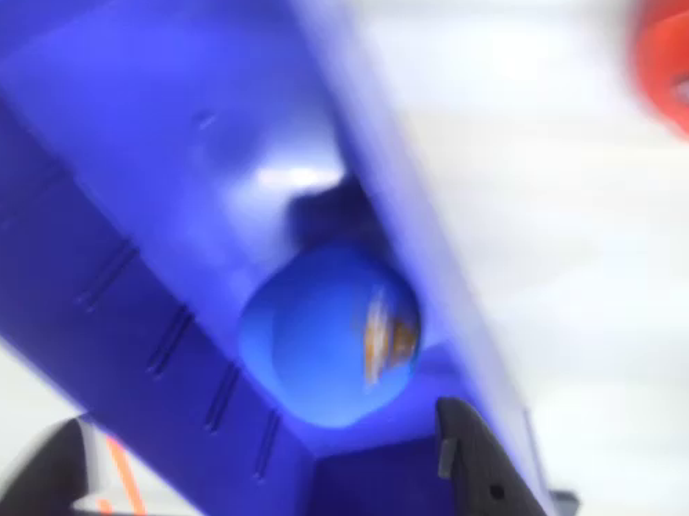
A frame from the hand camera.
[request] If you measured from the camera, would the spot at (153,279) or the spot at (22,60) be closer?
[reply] The spot at (22,60) is in front.
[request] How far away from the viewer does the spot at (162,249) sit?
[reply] Estimated at 205 mm.
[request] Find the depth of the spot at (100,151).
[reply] Depth: 186 mm.
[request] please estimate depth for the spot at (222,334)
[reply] Roughly 226 mm.
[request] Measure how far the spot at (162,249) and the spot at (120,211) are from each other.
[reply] Roughly 22 mm in a straight line.
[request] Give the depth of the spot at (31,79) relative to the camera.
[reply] Roughly 176 mm.
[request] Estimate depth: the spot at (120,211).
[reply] Close to 198 mm.
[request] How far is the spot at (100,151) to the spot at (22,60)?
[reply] I get 39 mm.
